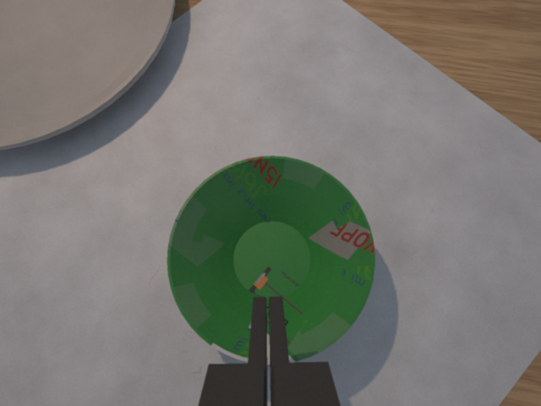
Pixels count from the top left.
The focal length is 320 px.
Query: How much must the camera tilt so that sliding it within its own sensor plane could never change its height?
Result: 18 degrees
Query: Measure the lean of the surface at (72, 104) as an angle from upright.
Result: 89 degrees
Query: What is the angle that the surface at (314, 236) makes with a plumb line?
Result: 42 degrees
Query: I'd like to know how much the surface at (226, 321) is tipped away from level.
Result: 48 degrees
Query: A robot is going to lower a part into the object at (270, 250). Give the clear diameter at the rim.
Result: 11.4 cm
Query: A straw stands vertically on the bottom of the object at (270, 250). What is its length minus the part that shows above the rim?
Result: 3.5 cm
